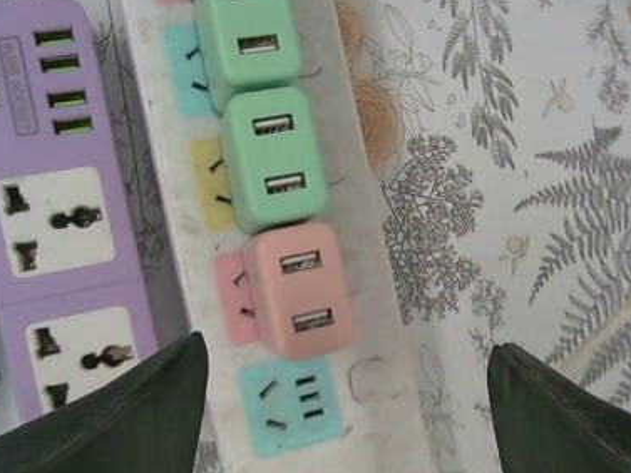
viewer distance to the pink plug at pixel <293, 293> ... 19.8 centimetres
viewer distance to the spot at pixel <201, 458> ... 26.2 centimetres
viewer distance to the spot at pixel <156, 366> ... 12.2 centimetres
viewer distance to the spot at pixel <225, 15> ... 20.1 centimetres
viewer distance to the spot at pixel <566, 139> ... 30.8 centimetres
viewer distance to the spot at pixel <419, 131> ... 29.3 centimetres
